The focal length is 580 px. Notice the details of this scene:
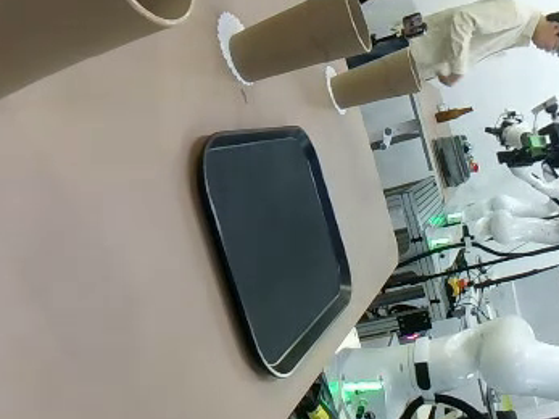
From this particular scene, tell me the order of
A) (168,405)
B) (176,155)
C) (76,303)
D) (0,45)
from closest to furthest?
(0,45)
(76,303)
(168,405)
(176,155)

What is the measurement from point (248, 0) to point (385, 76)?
309mm

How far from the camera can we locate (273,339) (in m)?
0.636

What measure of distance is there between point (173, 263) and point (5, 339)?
0.199 metres

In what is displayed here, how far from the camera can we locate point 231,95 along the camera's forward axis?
27.25 inches

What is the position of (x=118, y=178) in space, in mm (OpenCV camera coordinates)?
(-126, -25, 444)

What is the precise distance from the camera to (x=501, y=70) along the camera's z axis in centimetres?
316.2

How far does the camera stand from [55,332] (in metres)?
0.341

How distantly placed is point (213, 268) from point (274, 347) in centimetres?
13.9

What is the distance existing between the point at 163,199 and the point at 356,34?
32.5cm

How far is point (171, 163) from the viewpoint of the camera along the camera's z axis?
1.721 ft

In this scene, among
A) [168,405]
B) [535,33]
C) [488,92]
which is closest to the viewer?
[168,405]

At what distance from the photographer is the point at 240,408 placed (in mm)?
528

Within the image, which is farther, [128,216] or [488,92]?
[488,92]

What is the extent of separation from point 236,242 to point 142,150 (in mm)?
161

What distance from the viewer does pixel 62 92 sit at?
1.308ft

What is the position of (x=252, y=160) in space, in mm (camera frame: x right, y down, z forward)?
(-34, -59, 703)

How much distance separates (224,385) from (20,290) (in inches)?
9.72

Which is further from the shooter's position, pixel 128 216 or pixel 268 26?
pixel 268 26

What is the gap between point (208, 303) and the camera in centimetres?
52.8

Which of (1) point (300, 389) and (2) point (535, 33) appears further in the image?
(2) point (535, 33)

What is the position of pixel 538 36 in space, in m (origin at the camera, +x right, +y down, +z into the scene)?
(1.124, -0.783, 2.330)

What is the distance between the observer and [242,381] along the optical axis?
0.546 metres
